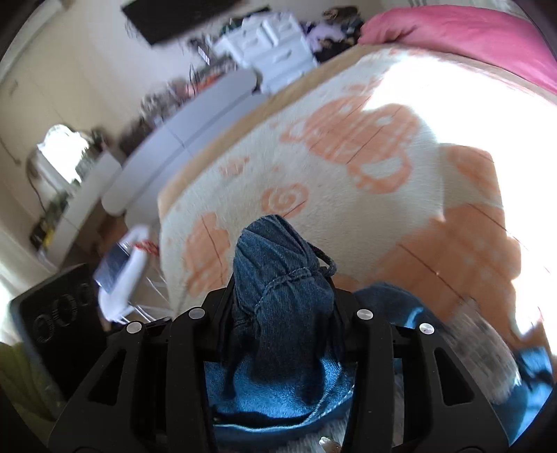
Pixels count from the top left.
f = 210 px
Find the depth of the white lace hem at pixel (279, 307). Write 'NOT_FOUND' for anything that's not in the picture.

NOT_FOUND

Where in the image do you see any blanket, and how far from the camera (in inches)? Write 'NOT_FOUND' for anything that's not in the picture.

(347, 174), 9.2 in

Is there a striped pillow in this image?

no

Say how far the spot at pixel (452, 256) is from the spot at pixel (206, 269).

about 10.4 in

